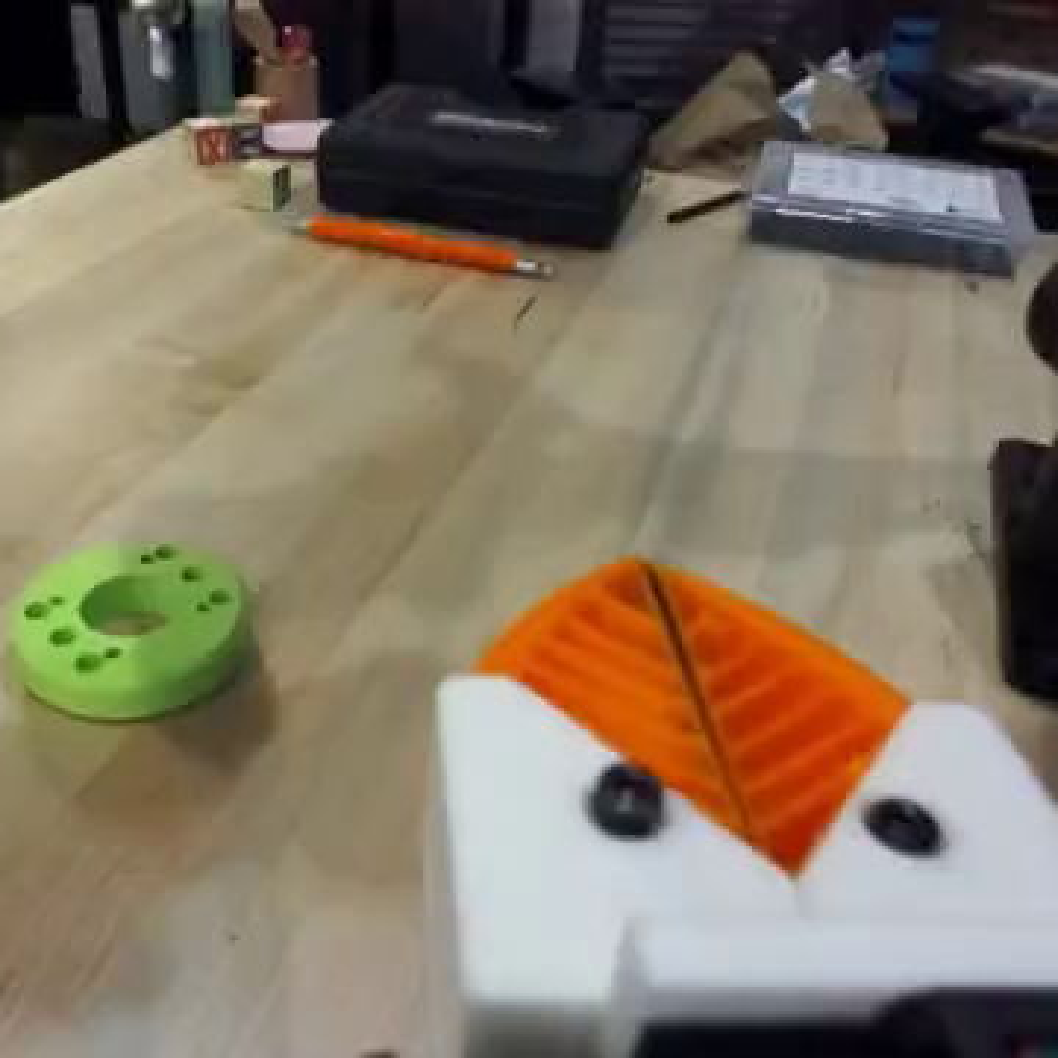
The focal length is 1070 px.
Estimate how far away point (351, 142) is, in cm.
79.0
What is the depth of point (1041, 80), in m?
1.465
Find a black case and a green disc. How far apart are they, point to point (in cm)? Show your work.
Black case: pixel (527, 174), depth ~ 75.8 cm
Green disc: pixel (127, 645), depth ~ 38.9 cm
Difference across the image ~ 35.4 cm
Depth difference = 75.8 - 38.9 = 36.9 cm
Total distance = sqrt(difference across the image**2 + depth difference**2) = sqrt(35.4**2 + 36.9**2) = 51.1 cm
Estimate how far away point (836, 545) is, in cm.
49.1
